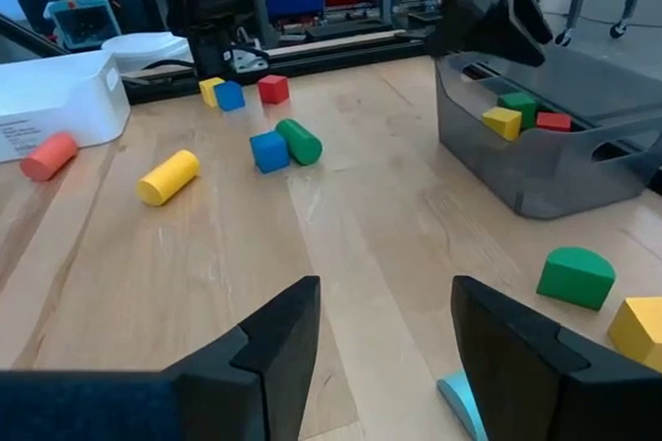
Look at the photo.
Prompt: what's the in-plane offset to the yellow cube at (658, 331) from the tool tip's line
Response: Right: 15.0 centimetres, down: 6.8 centimetres

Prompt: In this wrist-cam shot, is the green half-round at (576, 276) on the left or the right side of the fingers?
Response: Right

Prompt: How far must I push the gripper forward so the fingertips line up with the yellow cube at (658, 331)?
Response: 7.5 centimetres

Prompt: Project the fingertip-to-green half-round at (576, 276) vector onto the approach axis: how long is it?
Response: 12.1 centimetres

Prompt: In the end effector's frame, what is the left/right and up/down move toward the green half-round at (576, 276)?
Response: Right: 13.1 centimetres, down: 6.1 centimetres

